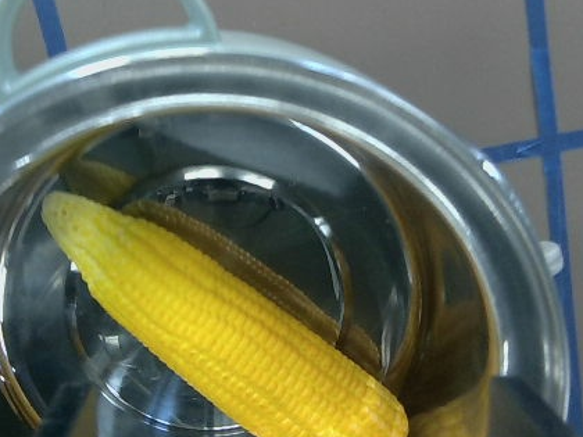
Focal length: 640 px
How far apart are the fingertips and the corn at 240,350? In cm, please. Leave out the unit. 9.1
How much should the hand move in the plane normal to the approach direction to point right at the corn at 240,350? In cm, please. left: 1.1, down: 2.4
